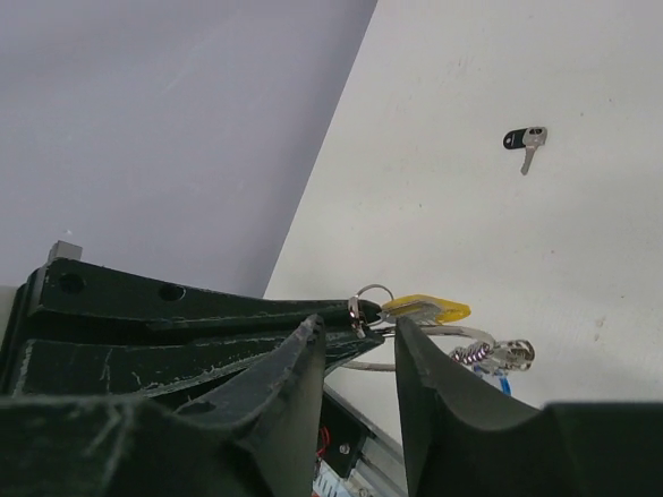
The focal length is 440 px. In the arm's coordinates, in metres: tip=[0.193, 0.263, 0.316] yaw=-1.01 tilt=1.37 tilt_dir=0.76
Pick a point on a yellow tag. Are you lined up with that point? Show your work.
Yellow tag: pixel (424, 308)
Spot straight below the gripper: (636, 403)
Gap right in the image ≈ 0.004 m
Gap up in the image ≈ 0.013 m
Image right, in the arm's axes = (cos(yaw), sin(yaw)) = (cos(-1.01), sin(-1.01)) = (0.532, -0.847)
Image up, in the arm's axes = (-sin(yaw), cos(yaw)) = (0.847, 0.532)
Move = gap right · image right + gap up · image up = 0.004 · (0.532, -0.847) + 0.013 · (0.847, 0.532) = (0.013, 0.004) m
New position = tip + move = (0.193, 0.263) + (0.013, 0.004) = (0.206, 0.267) m
Distance to move = √(0.013² + 0.004²) = 0.014 m
Lined up (within 0.02 m)? 0.014 < 0.02, so yes
